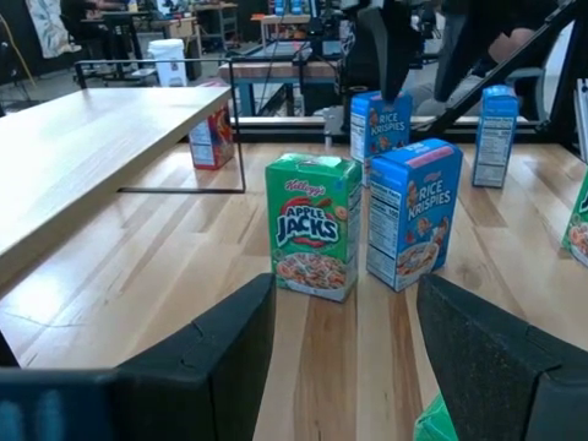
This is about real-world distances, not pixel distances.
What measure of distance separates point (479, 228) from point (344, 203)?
22.8 cm

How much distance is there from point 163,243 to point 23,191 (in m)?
0.23

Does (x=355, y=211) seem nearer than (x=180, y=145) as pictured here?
Yes

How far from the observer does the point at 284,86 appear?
1995 millimetres

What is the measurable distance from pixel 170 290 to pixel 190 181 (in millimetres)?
263

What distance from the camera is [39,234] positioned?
20.6cm

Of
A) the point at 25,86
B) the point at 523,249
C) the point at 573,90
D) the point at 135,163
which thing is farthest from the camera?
the point at 25,86

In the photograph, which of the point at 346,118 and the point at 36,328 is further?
the point at 346,118

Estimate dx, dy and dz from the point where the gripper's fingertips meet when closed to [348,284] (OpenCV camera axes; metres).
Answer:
(0.033, 0.037, 0.242)

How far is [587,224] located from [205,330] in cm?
42.8

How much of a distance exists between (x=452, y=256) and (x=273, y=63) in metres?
1.57

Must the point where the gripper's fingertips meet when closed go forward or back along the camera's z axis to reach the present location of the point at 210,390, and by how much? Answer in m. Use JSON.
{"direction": "back", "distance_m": 0.050}

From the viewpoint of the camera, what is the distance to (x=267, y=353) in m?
0.09

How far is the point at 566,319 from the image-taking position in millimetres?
317

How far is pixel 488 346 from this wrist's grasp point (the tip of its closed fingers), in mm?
44

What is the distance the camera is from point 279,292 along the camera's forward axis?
375 mm

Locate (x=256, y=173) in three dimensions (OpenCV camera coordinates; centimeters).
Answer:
(-5.8, -7.5, 63.3)

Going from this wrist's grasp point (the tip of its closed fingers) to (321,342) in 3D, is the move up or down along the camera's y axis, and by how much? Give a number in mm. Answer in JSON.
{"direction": "down", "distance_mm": 78}

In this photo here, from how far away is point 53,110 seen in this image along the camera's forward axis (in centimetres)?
43.1

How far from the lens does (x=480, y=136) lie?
1.686 ft

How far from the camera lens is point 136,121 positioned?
0.37 meters

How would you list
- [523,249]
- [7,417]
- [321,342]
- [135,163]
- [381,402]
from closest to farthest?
[7,417]
[381,402]
[135,163]
[321,342]
[523,249]

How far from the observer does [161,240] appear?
472 mm

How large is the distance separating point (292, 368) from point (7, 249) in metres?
0.20

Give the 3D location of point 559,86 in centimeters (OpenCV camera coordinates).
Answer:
(46.3, -23.4, 66.2)

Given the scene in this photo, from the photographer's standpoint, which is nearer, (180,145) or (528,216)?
(528,216)

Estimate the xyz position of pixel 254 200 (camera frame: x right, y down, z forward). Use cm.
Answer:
(-5.4, -2.8, 55.0)
